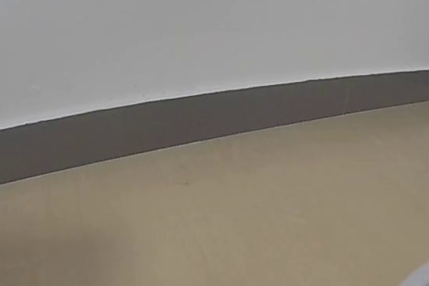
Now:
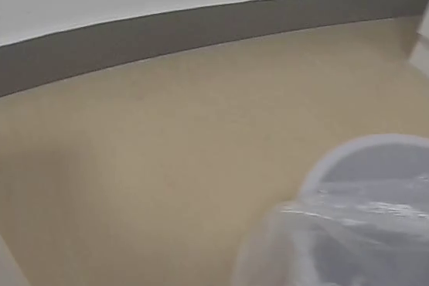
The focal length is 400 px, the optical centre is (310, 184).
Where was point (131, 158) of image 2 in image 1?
[171, 252]
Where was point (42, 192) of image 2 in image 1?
[67, 285]
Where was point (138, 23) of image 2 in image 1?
[188, 103]
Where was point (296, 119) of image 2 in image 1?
[360, 211]
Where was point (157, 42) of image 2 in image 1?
[208, 124]
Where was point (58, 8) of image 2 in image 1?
[102, 84]
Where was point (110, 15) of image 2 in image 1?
[158, 94]
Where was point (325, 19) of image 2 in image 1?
[388, 100]
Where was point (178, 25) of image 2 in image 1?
[231, 106]
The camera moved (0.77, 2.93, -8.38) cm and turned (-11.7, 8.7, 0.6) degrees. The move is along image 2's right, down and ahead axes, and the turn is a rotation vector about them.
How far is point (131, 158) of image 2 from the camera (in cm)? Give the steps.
In image 1: (171, 252)
Lens distortion: too large to triangulate
Estimated depth ~ 56.3 cm
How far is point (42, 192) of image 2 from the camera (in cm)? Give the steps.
In image 1: (67, 285)
Lens distortion: too large to triangulate
Estimated depth ~ 48.3 cm
